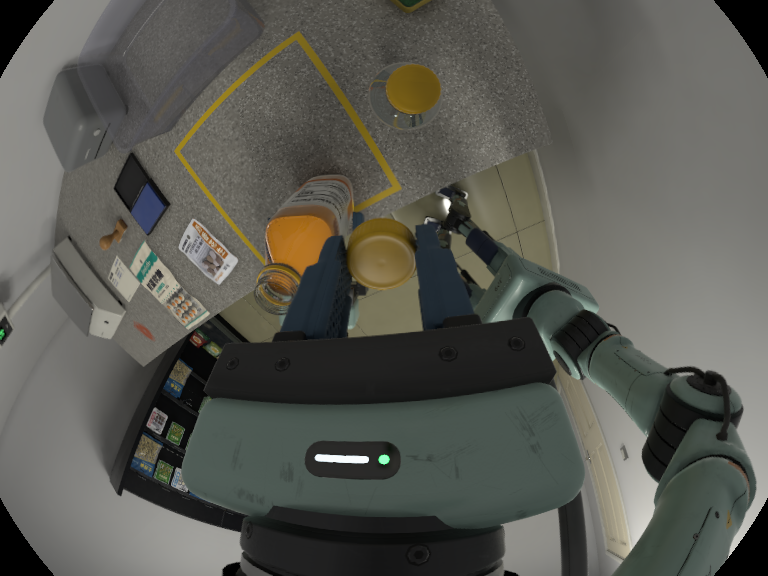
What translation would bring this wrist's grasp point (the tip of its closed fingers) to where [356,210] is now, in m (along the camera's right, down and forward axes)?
(-0.041, -0.096, 0.234)

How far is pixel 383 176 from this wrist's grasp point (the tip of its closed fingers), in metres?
0.243

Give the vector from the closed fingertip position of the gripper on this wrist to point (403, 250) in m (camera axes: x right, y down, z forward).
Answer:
(0.011, 0.002, -0.015)

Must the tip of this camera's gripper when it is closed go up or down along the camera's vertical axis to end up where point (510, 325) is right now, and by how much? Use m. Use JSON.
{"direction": "down", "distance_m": 0.032}

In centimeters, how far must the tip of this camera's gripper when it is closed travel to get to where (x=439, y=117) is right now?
26.3

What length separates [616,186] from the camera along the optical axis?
538mm

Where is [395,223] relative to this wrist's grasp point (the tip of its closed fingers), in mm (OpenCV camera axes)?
(7, -13, -13)

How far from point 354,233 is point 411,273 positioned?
38mm

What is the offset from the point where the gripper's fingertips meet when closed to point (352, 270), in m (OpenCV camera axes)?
(-0.016, 0.012, -0.007)

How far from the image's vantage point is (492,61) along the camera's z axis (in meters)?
0.237

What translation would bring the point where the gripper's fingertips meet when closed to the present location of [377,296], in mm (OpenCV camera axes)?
(-40, 76, 1531)

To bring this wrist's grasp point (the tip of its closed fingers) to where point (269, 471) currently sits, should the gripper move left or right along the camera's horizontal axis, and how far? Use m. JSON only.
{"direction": "left", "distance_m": 0.022}

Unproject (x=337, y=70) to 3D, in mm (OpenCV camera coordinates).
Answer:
(-60, -282, 257)

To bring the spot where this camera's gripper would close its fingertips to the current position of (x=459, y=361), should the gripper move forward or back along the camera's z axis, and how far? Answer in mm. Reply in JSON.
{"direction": "back", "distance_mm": 93}

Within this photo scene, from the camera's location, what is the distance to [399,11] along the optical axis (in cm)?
20.1

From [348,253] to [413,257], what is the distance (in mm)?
35

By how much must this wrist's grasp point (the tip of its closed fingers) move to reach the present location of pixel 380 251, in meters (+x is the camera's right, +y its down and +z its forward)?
(-0.001, 0.003, -0.014)

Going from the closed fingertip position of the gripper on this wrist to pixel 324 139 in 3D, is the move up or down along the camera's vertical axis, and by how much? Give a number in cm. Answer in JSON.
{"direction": "up", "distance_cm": 18.3}

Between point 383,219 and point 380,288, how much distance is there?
4.0 cm

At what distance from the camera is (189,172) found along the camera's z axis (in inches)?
13.03
